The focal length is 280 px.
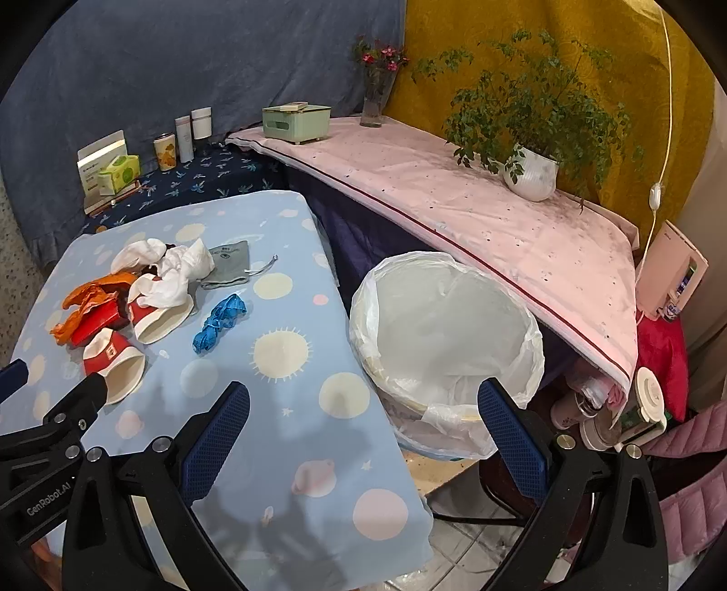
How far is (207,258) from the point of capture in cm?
33.2

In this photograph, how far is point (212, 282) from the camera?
0.35 metres

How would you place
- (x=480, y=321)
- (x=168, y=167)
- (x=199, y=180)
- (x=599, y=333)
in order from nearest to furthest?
(x=599, y=333) < (x=480, y=321) < (x=199, y=180) < (x=168, y=167)

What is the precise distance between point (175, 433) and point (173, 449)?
216 millimetres

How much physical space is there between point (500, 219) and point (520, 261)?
153 mm

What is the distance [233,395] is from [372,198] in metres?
0.49

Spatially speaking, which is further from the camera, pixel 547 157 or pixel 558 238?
pixel 547 157

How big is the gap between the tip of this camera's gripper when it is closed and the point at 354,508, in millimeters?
149

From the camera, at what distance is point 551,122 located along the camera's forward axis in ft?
1.44

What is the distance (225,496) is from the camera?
0.18 m

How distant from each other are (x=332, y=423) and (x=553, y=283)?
0.39 metres

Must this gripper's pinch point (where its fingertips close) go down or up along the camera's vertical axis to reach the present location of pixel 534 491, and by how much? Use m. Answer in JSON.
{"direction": "down", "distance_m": 0.017}

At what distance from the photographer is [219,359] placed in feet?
0.91

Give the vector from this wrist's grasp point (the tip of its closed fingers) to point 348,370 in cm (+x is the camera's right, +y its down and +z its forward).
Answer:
(-1.9, 3.1, 15.7)

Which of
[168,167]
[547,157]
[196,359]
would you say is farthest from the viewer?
[168,167]

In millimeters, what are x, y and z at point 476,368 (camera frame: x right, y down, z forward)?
(191, 108, 450)

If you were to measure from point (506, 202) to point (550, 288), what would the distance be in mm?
330

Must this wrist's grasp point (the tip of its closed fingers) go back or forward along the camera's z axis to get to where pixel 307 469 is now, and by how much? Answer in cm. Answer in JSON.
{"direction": "forward", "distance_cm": 8.4}

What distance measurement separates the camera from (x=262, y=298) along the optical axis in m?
0.34

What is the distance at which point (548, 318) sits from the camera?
350 mm

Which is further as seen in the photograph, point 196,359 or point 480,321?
point 480,321

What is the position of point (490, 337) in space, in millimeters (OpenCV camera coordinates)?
(199, 51, 416)

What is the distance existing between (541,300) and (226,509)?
459mm

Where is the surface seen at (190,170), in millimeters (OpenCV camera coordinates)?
(-612, -471, 762)

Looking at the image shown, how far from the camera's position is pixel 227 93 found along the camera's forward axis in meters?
0.77

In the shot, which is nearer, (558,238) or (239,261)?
(239,261)

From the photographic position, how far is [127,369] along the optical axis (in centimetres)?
22.6
